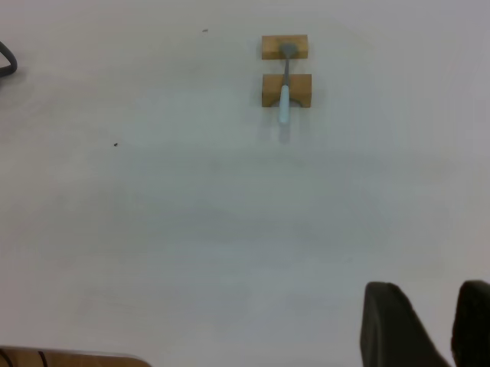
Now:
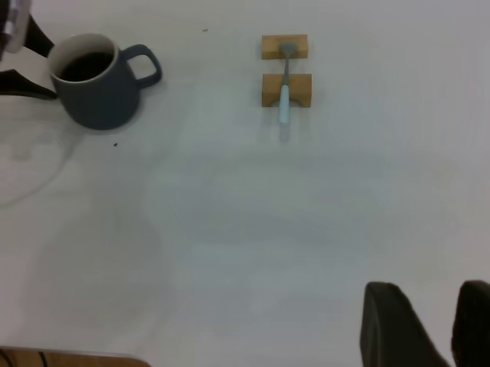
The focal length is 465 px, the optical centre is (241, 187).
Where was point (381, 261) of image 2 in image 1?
[381, 260]
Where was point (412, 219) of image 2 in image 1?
[411, 219]
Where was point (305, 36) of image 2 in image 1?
[306, 36]
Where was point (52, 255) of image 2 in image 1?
[52, 255]
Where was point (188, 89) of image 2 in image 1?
[188, 89]
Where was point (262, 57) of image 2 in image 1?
[263, 58]
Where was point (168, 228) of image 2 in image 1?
[168, 228]
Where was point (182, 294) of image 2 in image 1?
[182, 294]
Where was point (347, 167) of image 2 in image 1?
[346, 167]
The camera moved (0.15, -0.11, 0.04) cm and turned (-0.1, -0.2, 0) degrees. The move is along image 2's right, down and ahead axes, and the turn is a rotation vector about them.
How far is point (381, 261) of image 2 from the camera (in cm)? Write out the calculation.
In image 1: (381, 260)
Lens distortion: small
Corrected for the turn = (381, 260) rotated by (0.1, 0.2, 0) degrees = (383, 259)
Parallax in x = 383 - 381 = 2 px, too small to triangulate
Depth by eye ~ 48.2 cm
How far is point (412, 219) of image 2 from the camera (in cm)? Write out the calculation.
In image 1: (411, 219)
Lens distortion: small
Corrected for the turn = (411, 219) rotated by (0.1, 0.2, 0) degrees = (413, 218)
Parallax in x = 413 - 412 = 1 px, too small to triangulate
Depth by eye ~ 50.3 cm
